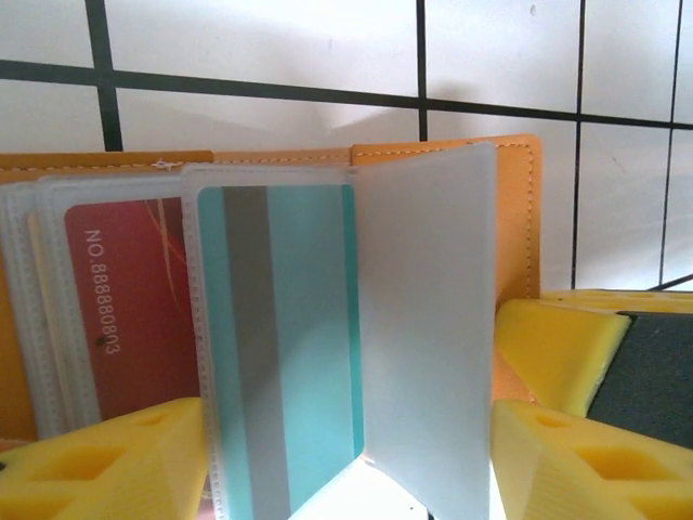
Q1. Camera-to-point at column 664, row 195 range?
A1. ~26.0cm

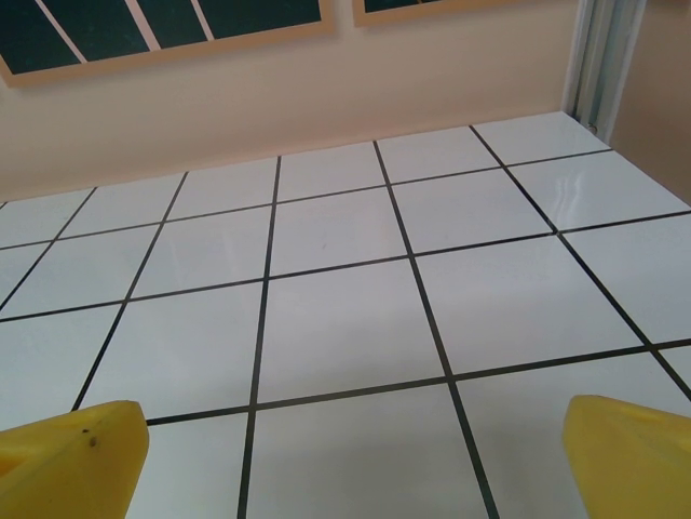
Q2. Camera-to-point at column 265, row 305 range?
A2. ~27.1cm

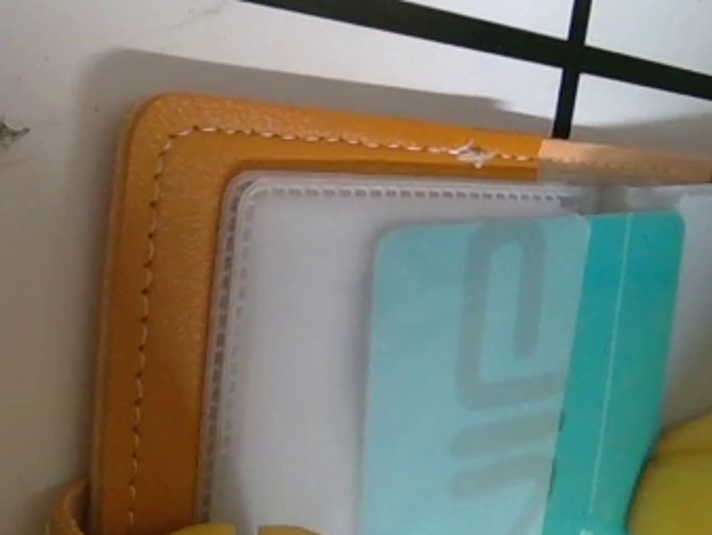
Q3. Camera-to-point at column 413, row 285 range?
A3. ~10.2cm

